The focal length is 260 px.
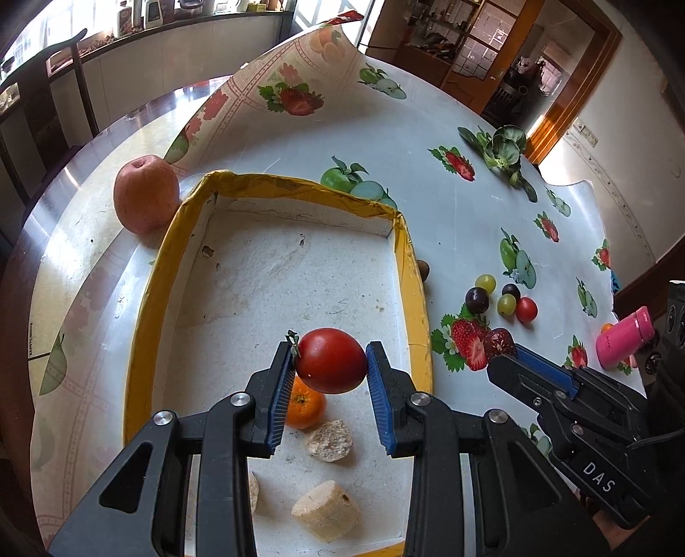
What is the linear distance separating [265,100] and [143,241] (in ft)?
0.77

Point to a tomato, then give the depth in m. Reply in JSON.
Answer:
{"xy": [332, 359], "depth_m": 0.108}

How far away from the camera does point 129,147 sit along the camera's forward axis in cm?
29.8

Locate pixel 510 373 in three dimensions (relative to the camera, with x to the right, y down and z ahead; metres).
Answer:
(0.100, 0.051, 0.113)

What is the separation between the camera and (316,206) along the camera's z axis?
0.24 meters

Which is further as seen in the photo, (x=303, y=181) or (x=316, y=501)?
(x=303, y=181)

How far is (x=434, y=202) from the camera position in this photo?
0.30m

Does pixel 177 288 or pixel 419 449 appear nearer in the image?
pixel 419 449

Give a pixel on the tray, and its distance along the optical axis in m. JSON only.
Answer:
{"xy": [410, 274], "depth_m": 0.210}

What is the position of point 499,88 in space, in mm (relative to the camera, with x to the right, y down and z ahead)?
(1792, -2019, 1772)

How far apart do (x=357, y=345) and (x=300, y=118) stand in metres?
0.30

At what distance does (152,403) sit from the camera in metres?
0.13

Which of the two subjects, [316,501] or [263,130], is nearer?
[316,501]

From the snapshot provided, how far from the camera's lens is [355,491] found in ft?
0.47

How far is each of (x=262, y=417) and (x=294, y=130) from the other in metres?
0.32

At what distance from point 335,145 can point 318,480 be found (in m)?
0.34

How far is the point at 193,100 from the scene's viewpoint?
0.39m

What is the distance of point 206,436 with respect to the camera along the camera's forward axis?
6.0 cm

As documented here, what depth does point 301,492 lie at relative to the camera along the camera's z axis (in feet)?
0.45
